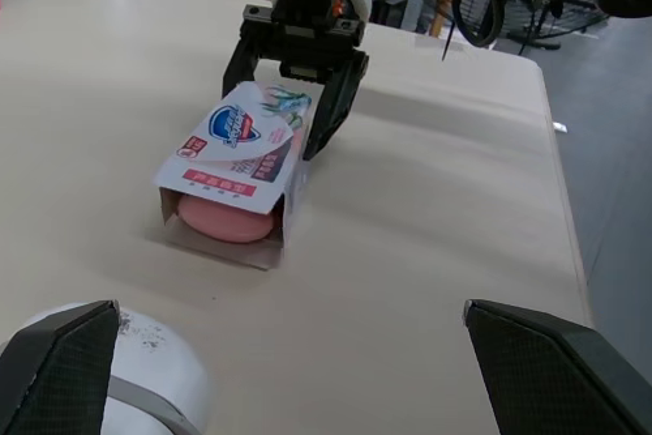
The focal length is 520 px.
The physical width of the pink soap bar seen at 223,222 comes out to 1.6 cm.
